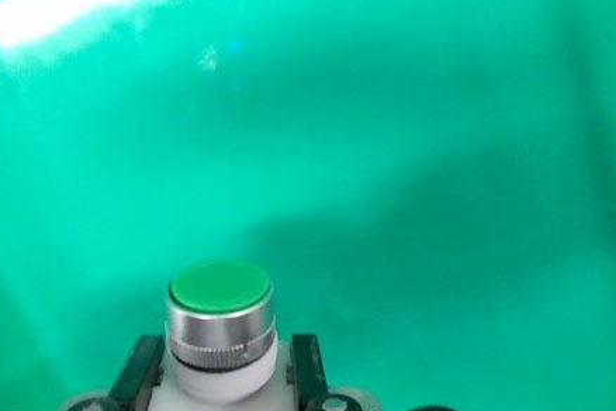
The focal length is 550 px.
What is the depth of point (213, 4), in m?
0.169
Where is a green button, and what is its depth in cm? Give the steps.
Position in the image: (222, 286)
Edge pixels: (172, 287), (267, 287)
Span in the image = 267 - 172 = 95 px
True span: about 2.3 cm
Distance = focal length * true span / span in the image = 550 * 2.3 / 95 = 13.3 cm
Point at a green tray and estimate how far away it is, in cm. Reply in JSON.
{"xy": [397, 72], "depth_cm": 17.6}
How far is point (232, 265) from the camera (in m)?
0.144
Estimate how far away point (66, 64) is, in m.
0.173
